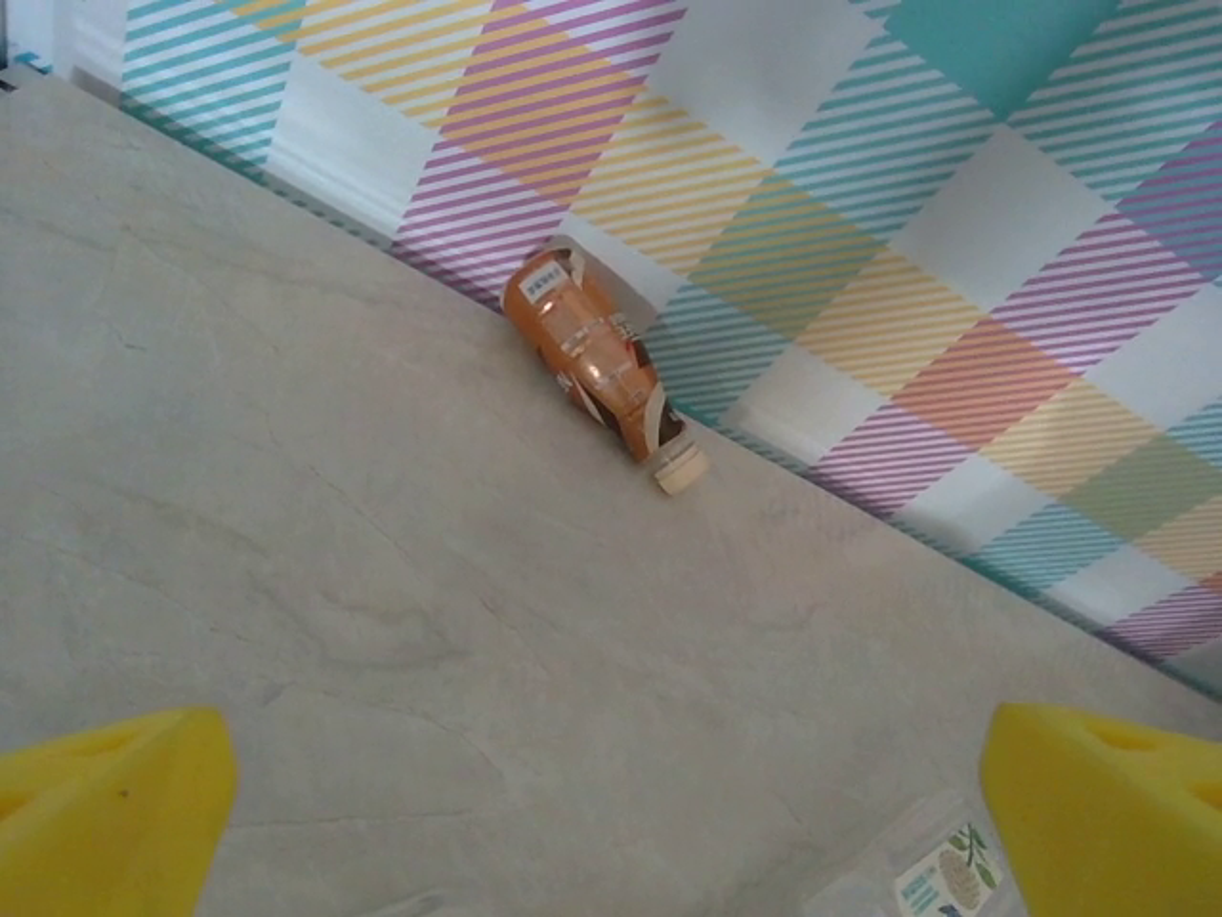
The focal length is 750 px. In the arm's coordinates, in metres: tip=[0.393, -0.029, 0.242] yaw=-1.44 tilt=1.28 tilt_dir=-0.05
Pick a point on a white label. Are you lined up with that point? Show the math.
White label: pixel (951, 883)
Spot straight below the gripper: below the image
Gap right in the image ≈ 0.270 m
Gap up in the image ≈ 0.054 m
Image right, in the arm's axes = (cos(yaw), sin(yaw)) = (cos(-1.44), sin(-1.44)) = (0.130, -0.991)
Image up, in the arm's axes = (-sin(yaw), cos(yaw)) = (0.991, 0.130)
Move = gap right × image right + gap up × image up = 0.270 × (0.130, -0.991) + 0.054 × (0.991, 0.130) = (0.089, -0.261) m
New position = tip + move = (0.393, -0.029) + (0.089, -0.261) = (0.482, -0.290) m
Distance to move = √(0.089² + (-0.261)²) = 0.276 m
Lined up (within 0.02 m)? 0.276 ≥ 0.02, so no
